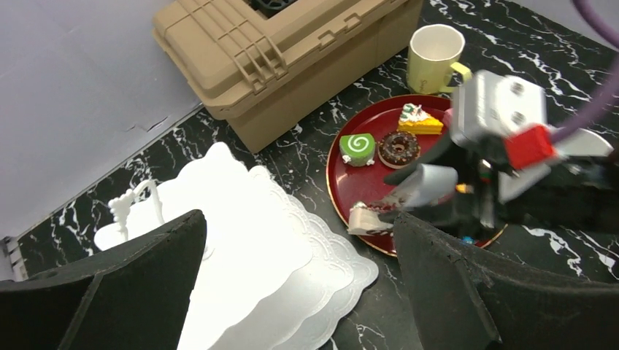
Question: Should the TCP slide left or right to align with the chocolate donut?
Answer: right

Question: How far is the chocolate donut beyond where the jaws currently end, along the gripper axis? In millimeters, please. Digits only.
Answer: 303

